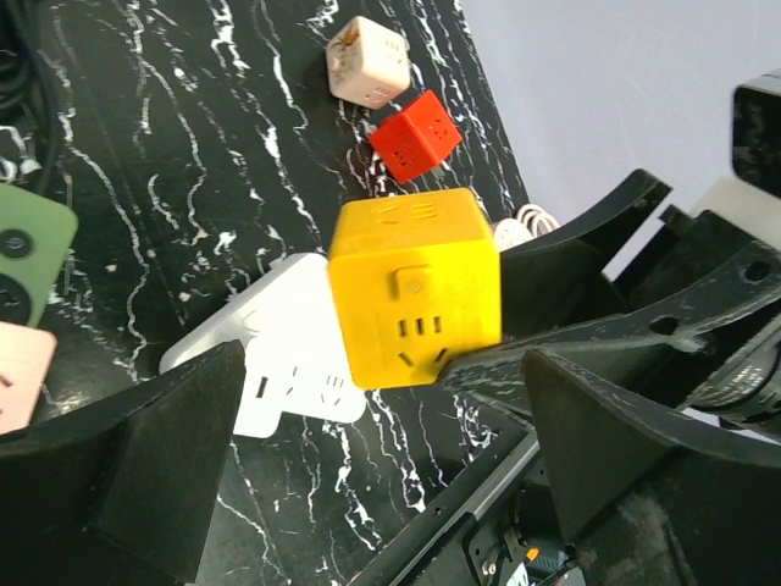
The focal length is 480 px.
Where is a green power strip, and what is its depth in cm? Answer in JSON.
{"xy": [39, 226], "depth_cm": 25.8}
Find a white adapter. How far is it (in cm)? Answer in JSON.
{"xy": [283, 318], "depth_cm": 33.4}
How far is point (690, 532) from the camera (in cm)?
7.0
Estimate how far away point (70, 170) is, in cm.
29.8
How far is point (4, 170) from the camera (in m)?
0.28
